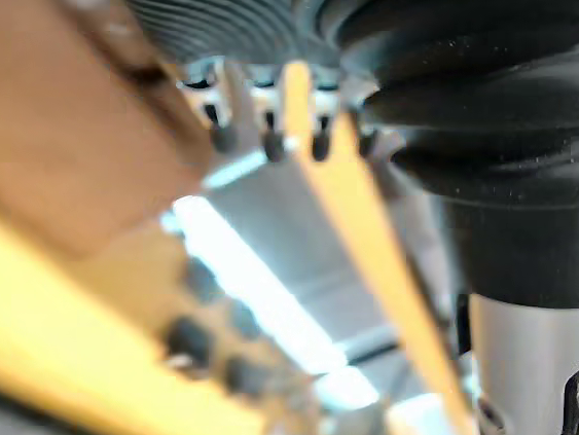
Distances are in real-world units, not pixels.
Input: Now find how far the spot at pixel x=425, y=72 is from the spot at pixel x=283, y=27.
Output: It comes to 4.1 centimeters.
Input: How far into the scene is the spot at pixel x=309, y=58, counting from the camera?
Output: 9.5 centimeters.
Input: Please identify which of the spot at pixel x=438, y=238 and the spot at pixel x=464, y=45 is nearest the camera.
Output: The spot at pixel x=464, y=45 is nearer.
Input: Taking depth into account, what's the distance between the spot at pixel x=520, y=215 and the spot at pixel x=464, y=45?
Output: Roughly 3.9 centimeters.
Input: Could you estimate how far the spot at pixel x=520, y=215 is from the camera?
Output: Depth: 7.1 centimeters.
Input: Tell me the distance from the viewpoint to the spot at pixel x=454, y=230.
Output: Estimated at 8.0 centimeters.
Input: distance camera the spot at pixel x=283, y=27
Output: Depth: 8.0 centimeters.
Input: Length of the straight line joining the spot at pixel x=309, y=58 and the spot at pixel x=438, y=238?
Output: Somewhere around 6.5 centimeters.
